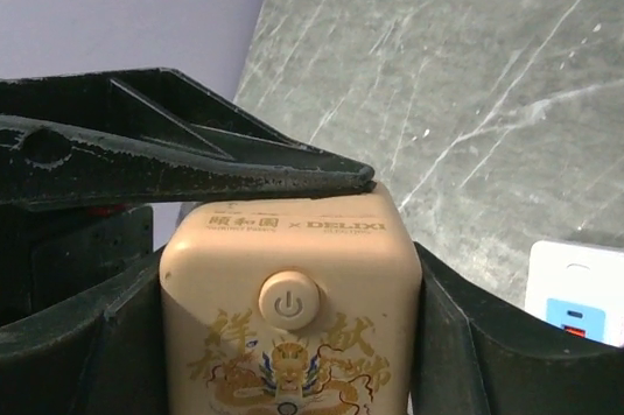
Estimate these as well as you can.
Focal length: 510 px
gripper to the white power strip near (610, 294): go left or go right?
Pretty sure it's right.
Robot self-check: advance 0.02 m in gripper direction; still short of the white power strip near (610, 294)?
Yes.
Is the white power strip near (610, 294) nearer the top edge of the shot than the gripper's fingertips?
No.
